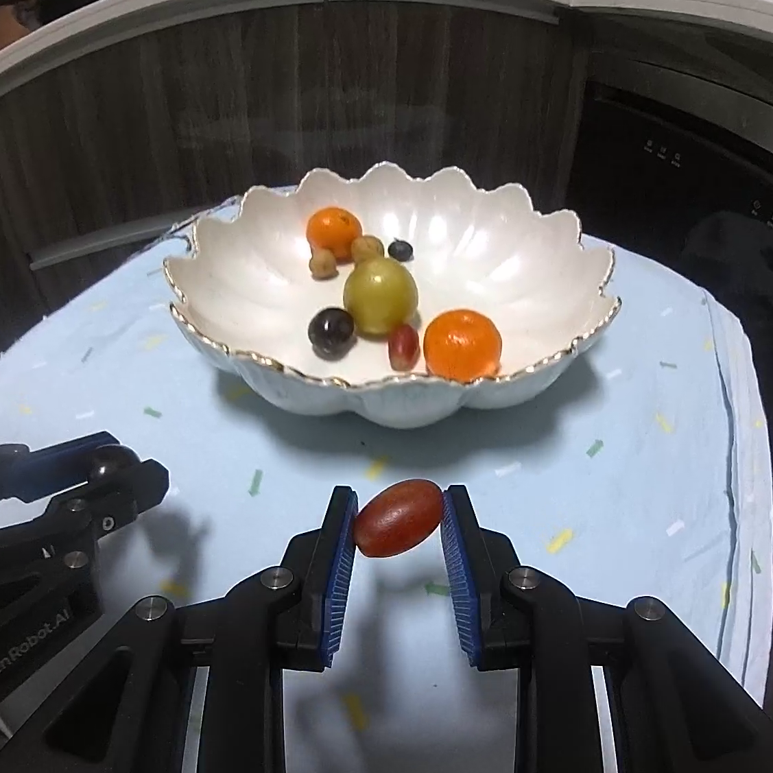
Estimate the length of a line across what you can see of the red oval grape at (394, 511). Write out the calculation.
Actual size ~ 1.8 cm
Edges: (381, 492), (416, 545)
Apparent size = sqrt((416 - 381)**2 + (545 - 492)**2) = 64 px
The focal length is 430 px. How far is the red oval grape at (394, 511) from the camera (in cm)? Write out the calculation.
Distance from the camera = focal length * actual size / apparent size = 430 * 1.8 / 64 = 12.1 cm
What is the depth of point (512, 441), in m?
0.220
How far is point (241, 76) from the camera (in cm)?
44.6
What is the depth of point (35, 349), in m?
0.262
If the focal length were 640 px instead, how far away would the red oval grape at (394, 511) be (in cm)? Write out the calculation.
Distance from the camera = focal length * actual size / apparent size = 640 * 1.8 / 64 = 18.0 cm
